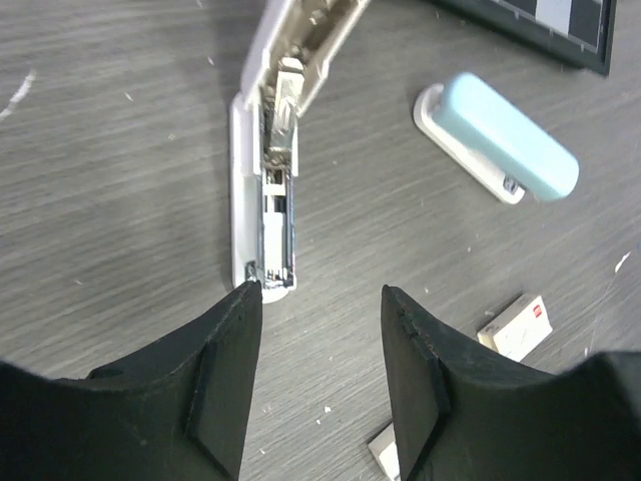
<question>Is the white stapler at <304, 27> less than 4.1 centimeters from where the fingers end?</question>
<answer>no</answer>
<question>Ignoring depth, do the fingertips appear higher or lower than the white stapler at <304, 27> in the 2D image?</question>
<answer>lower</answer>
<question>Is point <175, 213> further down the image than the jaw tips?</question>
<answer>no</answer>
